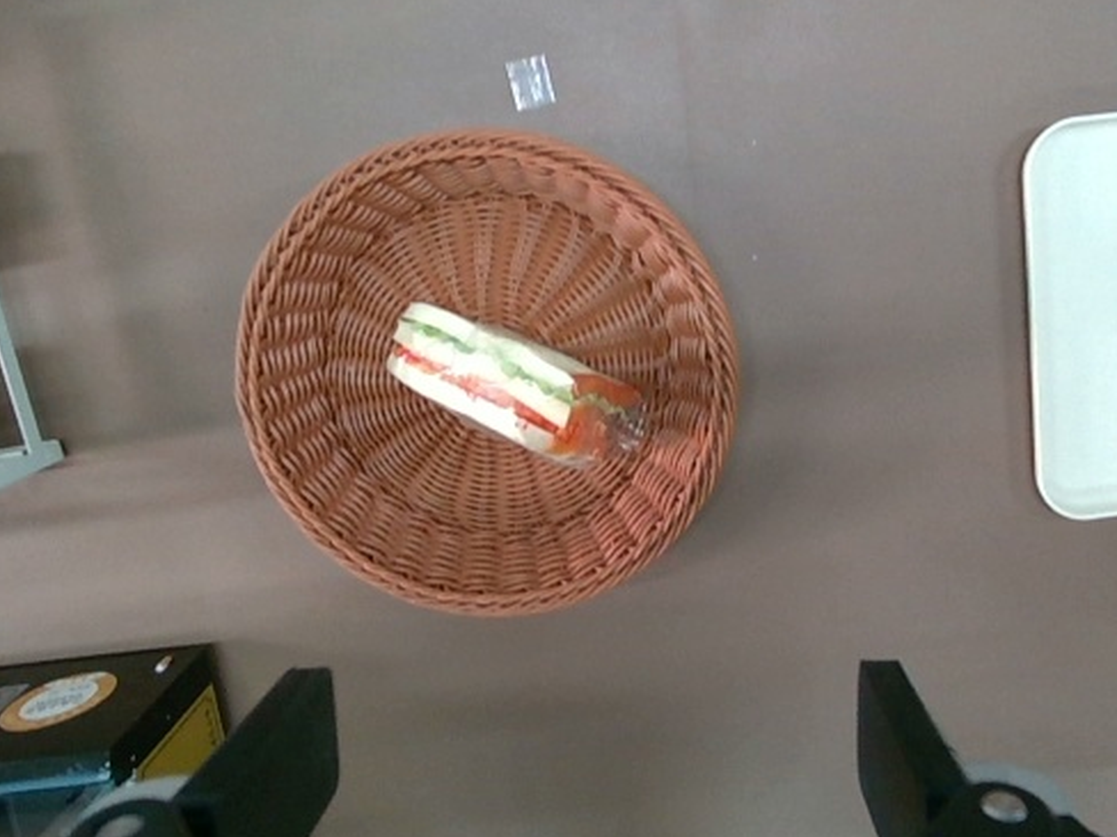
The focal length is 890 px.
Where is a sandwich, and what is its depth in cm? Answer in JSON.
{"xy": [509, 387], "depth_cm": 47.6}
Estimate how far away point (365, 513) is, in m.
0.562
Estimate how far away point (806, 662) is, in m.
0.616
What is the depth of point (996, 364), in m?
0.583
